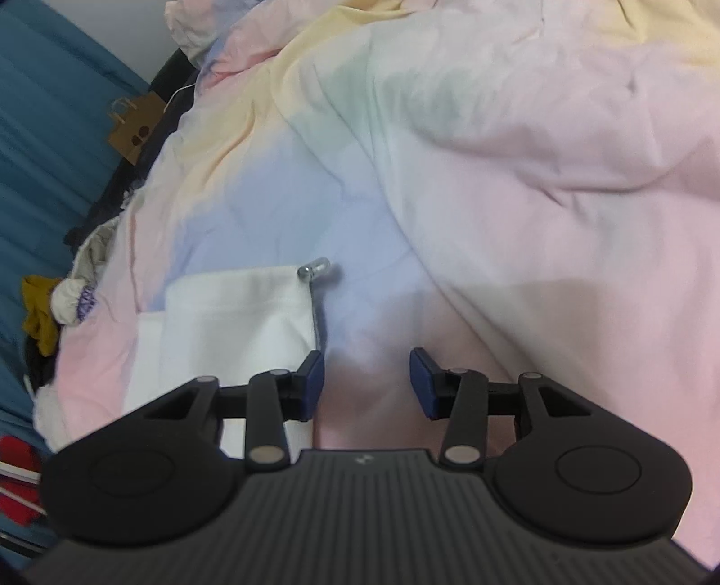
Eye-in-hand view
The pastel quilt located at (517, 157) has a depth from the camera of 151 millimetres.
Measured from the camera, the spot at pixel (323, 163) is 248 millimetres away.
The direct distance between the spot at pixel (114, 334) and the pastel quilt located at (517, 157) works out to 431 millimetres.
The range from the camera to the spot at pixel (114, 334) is 317 millimetres.
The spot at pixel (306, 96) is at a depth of 281 millimetres.
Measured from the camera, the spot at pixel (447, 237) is 167 millimetres away.
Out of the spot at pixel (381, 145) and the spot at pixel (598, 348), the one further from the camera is the spot at pixel (381, 145).
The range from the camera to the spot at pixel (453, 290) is 158 millimetres.
